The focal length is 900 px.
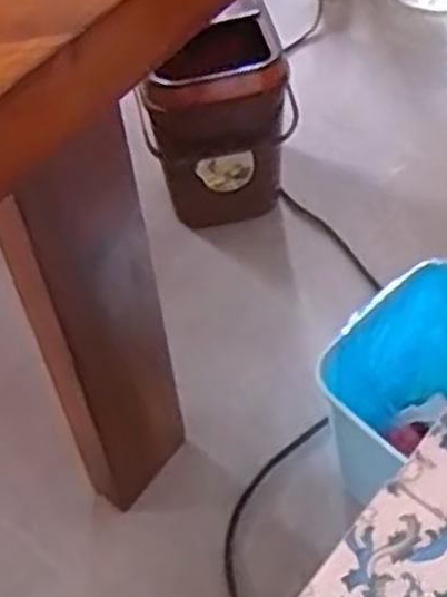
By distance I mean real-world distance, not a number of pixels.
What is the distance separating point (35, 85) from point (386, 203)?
0.90 m

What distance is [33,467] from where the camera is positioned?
3.716 feet

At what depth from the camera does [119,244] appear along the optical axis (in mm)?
833

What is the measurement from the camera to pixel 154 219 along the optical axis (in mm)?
1274

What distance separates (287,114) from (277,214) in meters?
0.18

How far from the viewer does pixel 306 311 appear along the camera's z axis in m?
1.30

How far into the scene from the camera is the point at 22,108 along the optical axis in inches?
18.89

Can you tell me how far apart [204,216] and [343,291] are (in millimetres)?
229

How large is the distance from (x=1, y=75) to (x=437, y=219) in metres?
0.96

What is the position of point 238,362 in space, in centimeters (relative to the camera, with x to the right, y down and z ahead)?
(2.0, 8.5, 125.0)

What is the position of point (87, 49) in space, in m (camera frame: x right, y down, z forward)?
(-0.079, -0.144, 0.504)

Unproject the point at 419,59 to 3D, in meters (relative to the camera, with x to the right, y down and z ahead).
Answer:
(0.369, -0.447, 1.641)

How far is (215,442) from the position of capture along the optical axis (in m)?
1.16

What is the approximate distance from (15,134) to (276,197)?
2.761 ft

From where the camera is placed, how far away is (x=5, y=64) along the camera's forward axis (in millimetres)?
487

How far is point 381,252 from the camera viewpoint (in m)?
1.31

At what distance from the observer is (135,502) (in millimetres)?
1096
